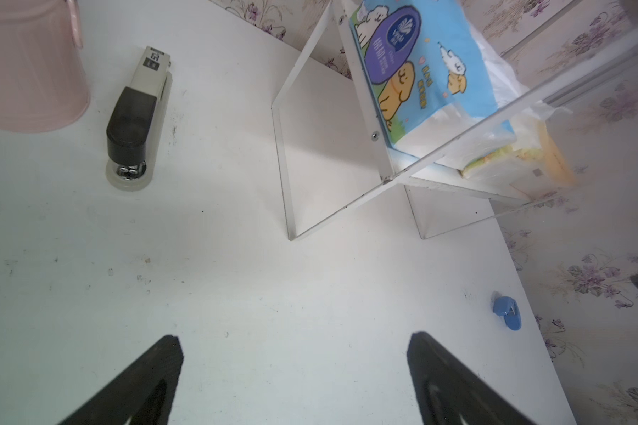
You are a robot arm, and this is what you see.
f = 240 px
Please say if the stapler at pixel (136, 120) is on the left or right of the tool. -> left
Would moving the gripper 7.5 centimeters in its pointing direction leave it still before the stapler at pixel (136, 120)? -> yep
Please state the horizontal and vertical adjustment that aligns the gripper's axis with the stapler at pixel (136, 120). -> left 13.6 centimeters, up 6.0 centimeters
